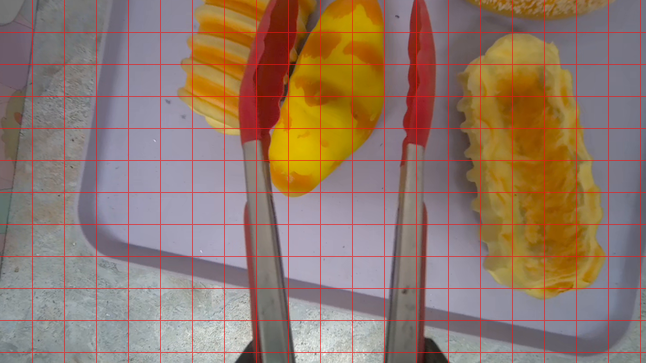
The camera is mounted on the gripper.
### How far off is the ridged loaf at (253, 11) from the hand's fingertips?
6.8 in

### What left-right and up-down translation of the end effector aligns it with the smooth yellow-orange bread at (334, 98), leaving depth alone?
left 0.0 in; up 2.1 in

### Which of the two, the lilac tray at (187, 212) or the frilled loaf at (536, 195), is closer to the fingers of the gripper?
the frilled loaf

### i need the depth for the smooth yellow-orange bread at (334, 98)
6.8 in

